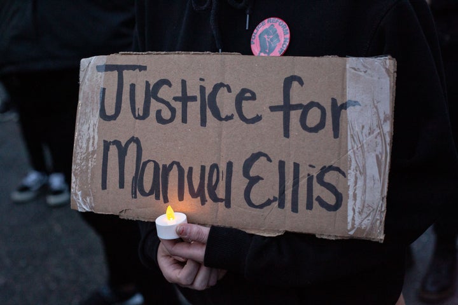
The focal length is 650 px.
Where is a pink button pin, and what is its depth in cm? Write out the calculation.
Location: (270, 37)
Opposite edges: (254, 54), (285, 22)
Size in pixels = √((285 - 254)² + (54 - 22)²) = 45 px
Real size ≈ 6.5 cm
Depth = focal length · real size / size in pixels = 650 · 6.5 / 45 = 93.9 cm
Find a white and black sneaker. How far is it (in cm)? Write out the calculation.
Location: (30, 187)
Opposite edges: (13, 201), (45, 174)
Size in pixels = √((45 - 13)² + (201 - 174)²) = 42 px
Real size ≈ 15.7 cm
Depth = focal length · real size / size in pixels = 650 · 15.7 / 42 = 243.0 cm
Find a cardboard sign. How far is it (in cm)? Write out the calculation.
Location: (237, 140)
Opposite edges: (77, 132), (390, 150)
Size in pixels = √((390 - 77)² + (150 - 132)²) = 314 px
Real size ≈ 42.5 cm
Depth = focal length · real size / size in pixels = 650 · 42.5 / 314 = 88.0 cm
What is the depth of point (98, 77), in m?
0.934
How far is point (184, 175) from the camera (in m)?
0.898
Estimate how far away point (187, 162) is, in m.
0.895
